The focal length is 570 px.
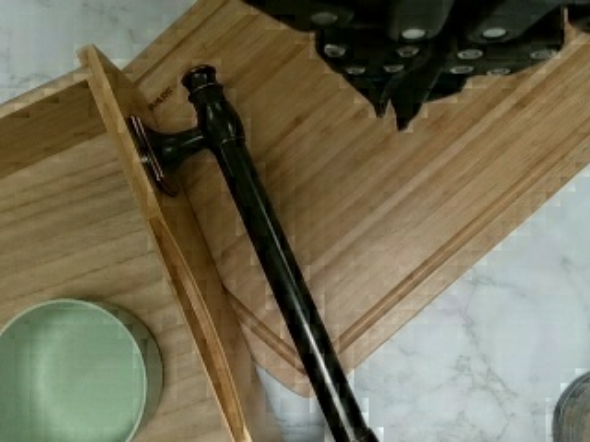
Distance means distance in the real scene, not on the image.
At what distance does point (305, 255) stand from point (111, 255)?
146mm

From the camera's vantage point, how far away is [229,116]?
37.2 centimetres

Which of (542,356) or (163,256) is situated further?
(542,356)

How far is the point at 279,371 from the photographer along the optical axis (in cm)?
42.6

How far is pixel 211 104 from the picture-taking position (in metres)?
0.375

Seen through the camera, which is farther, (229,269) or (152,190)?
(229,269)

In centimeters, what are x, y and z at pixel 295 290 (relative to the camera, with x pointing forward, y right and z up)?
(35.9, 0.1, -4.4)

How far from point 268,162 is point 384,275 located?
12.4 centimetres

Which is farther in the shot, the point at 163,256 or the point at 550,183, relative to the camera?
the point at 550,183

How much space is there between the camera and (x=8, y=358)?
391 millimetres

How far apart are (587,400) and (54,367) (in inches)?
14.88

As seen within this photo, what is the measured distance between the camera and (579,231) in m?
0.435

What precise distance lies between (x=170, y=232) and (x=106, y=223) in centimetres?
11.0

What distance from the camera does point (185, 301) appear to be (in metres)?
0.344

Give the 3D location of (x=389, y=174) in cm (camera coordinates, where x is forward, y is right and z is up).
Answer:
(43.8, 7.3, 3.6)

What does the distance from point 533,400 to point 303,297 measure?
0.202m

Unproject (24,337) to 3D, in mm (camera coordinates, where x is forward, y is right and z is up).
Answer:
(399, -190, -83)

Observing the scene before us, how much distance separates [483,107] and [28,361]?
15.25 inches

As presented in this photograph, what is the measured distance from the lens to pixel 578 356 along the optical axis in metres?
0.428

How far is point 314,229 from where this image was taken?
436mm

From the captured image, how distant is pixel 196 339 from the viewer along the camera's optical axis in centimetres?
33.5
